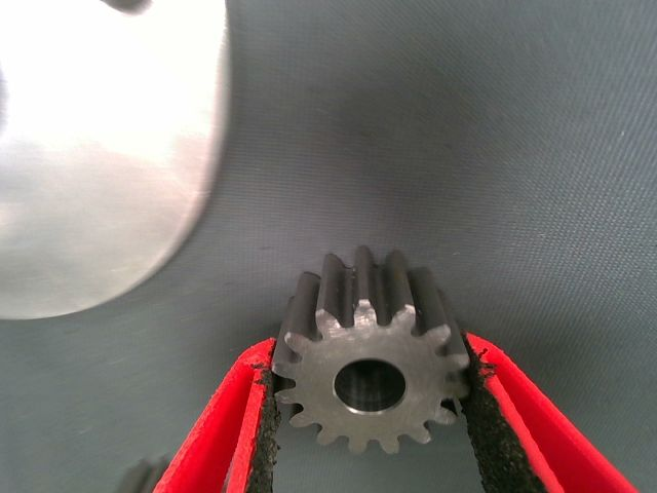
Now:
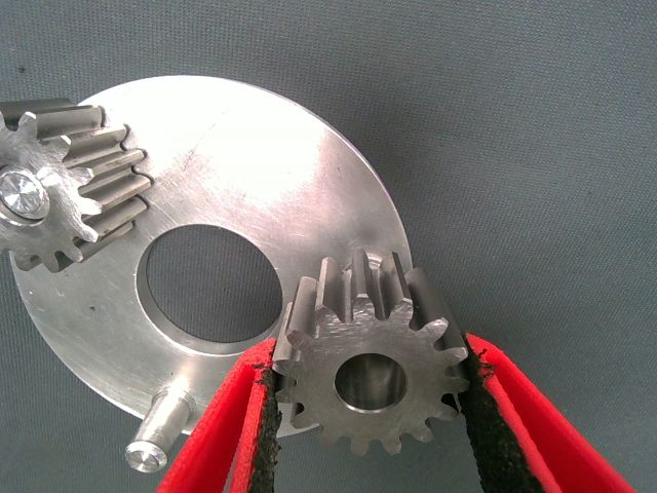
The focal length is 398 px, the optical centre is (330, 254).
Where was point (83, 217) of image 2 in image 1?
out of view
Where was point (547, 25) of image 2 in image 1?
out of view
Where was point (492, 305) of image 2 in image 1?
[397, 18]
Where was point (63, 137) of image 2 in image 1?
out of view
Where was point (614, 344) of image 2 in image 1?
[630, 84]
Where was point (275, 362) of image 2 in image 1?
on the gripper
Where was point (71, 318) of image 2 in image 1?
out of view
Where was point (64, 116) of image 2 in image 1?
out of view
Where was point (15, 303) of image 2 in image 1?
out of view
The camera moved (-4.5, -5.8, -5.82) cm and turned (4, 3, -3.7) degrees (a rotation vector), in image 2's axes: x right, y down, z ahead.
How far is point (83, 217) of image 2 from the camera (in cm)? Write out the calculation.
Match in image 1: out of view, so can't triangulate
Estimated depth ≈ 9.6 cm
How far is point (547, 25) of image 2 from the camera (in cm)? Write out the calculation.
Match in image 1: out of view, so can't triangulate
Estimated depth ≈ 10.4 cm
